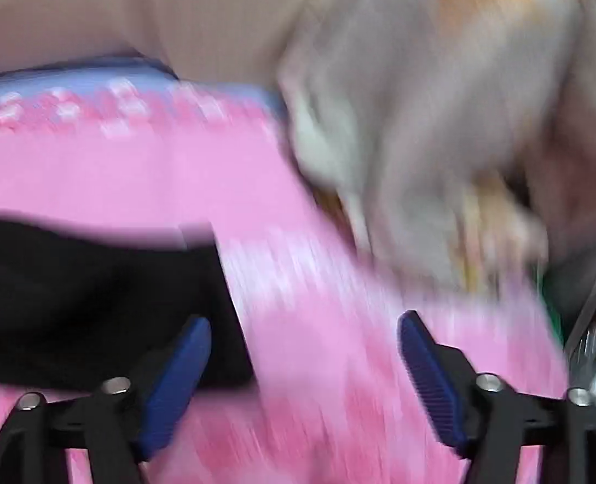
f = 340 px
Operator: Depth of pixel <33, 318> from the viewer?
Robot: Approximately 141 millimeters.
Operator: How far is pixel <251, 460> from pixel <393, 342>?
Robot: roughly 145 millimeters
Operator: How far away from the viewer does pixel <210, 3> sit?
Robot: The depth is 339 millimeters.
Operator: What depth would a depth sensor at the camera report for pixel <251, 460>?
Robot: Approximately 131 millimeters.
